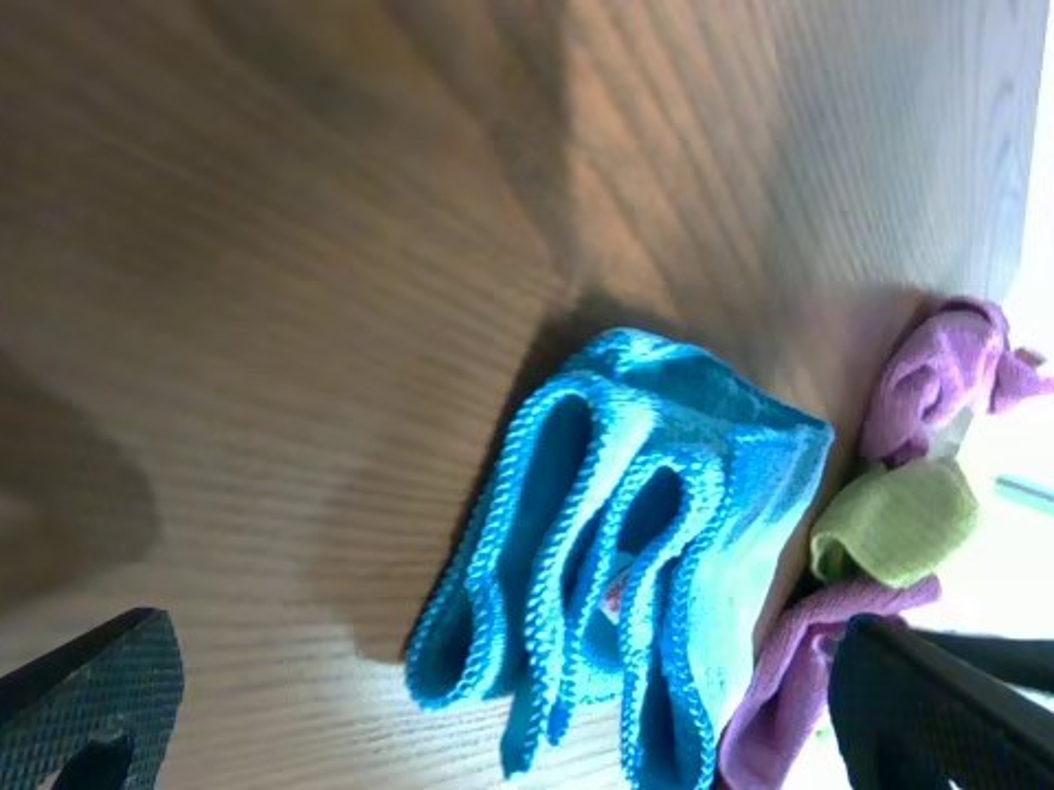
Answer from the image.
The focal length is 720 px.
Input: how wide would u say the green cloth at (896, 523) is
Output: 7.1cm.
Input: depth of the green cloth at (896, 523)
Output: 43.6cm.
Input: Give an estimate of the overall length of the green cloth at (896, 523).
Output: 10.8cm.
Input: How far is the purple cloth at (785, 703) from me, looking through this camera?
Output: 48.7cm.
